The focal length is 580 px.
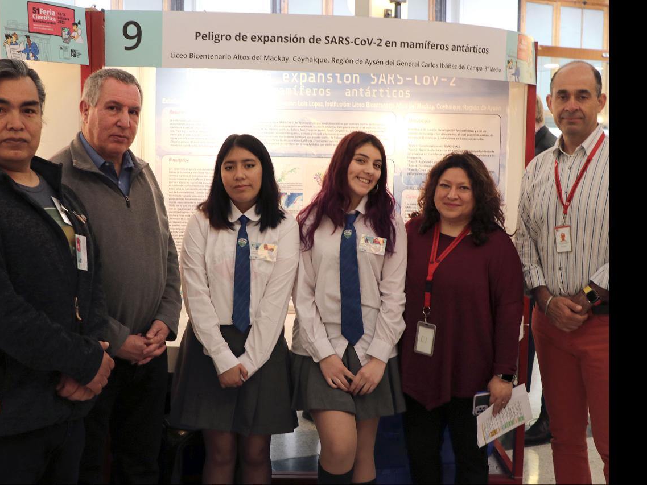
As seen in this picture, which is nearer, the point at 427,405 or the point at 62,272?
the point at 62,272

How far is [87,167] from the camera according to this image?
2.23 m

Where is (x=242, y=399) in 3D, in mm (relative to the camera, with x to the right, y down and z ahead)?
(-351, 680, 2492)

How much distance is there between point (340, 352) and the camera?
2511 millimetres

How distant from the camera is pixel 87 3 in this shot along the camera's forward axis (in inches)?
353

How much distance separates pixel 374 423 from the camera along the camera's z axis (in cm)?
259

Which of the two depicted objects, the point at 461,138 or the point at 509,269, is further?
the point at 461,138

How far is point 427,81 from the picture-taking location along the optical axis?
3.20m

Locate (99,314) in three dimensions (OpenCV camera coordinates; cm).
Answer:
(-76, 24, 195)

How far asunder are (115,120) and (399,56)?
56.2 inches

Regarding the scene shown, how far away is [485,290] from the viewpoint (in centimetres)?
245

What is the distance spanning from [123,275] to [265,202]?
671 mm

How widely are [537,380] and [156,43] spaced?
12.1 ft

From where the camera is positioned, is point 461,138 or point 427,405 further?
point 461,138

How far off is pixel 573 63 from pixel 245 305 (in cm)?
179

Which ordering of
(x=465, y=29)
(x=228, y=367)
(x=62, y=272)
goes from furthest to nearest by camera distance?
(x=465, y=29) > (x=228, y=367) > (x=62, y=272)

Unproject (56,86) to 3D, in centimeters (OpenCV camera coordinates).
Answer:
(-132, -77, 287)

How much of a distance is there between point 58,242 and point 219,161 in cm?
94

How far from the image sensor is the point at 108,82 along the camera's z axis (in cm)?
233

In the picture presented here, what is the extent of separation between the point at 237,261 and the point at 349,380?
2.32 ft

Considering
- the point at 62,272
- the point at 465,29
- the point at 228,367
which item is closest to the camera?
the point at 62,272

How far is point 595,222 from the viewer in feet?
8.22

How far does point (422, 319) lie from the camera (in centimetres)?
252
